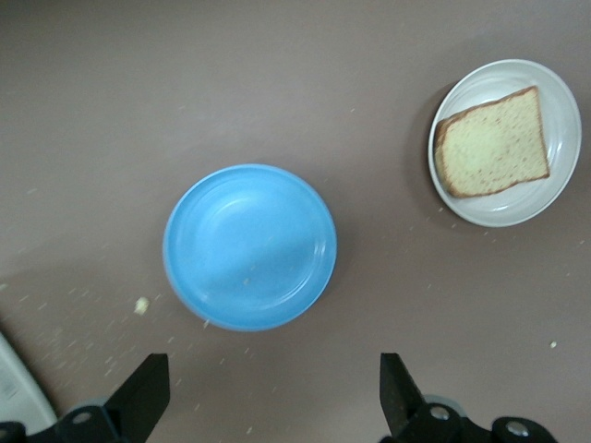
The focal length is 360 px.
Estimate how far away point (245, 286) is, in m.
0.443
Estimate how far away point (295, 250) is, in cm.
44.0
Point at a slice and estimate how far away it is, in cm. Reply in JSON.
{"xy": [489, 145], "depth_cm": 43.3}
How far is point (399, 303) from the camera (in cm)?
48.1
